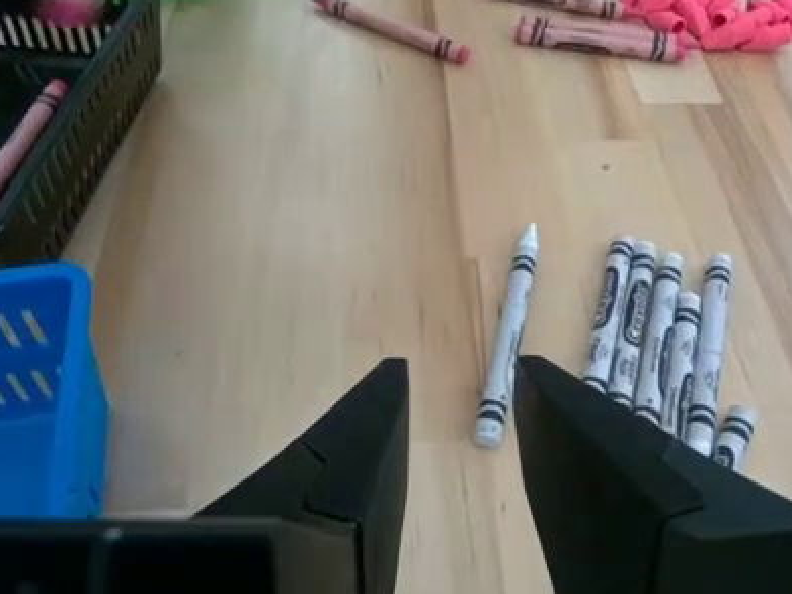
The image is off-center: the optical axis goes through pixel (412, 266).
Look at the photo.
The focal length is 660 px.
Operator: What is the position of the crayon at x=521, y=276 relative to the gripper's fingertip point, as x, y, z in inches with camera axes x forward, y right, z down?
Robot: (5.2, 1.2, -0.6)
